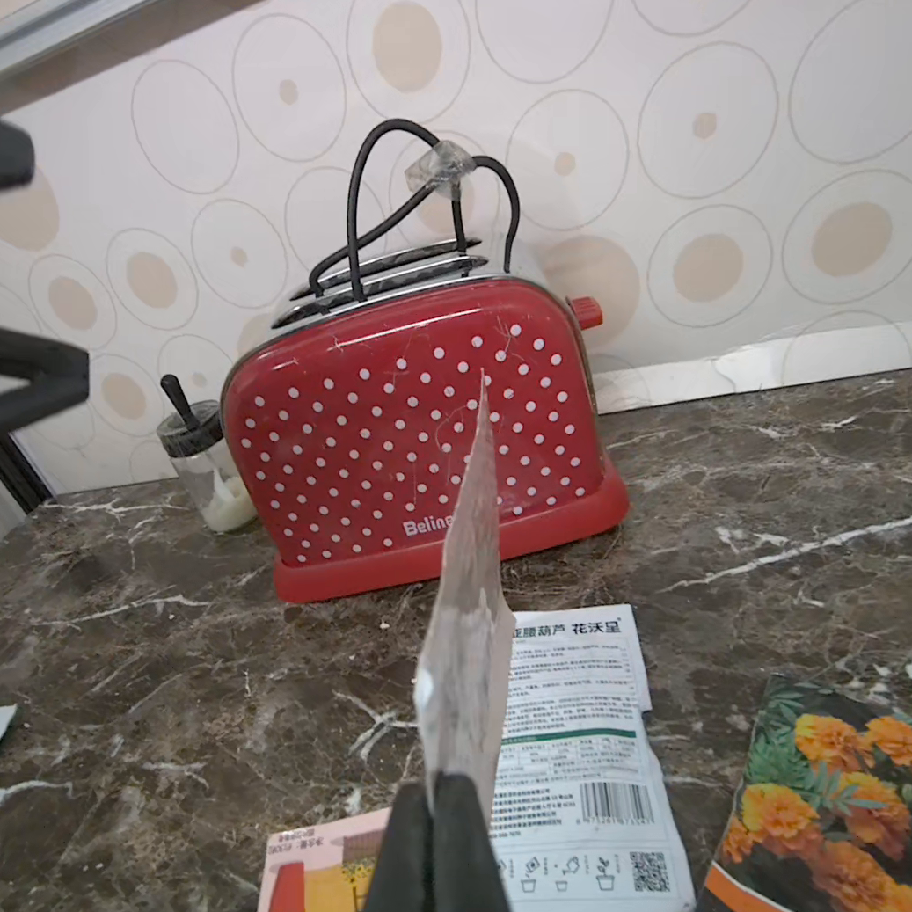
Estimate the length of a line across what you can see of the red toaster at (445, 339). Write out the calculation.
Real span ≈ 26.5 cm
Edge pixels: (222, 398), (593, 301)
Span in the image = sqrt((593 - 222)^2 + (398 - 301)^2) = 383 px
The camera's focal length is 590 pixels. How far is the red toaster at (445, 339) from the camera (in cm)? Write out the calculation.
Depth = focal length * real span / span in the image = 590 * 26.5 / 383 = 40.8 cm
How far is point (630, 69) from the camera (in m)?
0.466
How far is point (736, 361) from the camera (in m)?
0.572
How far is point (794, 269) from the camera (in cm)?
52.2
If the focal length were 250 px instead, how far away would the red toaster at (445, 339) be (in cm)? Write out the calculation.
Depth = focal length * real span / span in the image = 250 * 26.5 / 383 = 17.3 cm
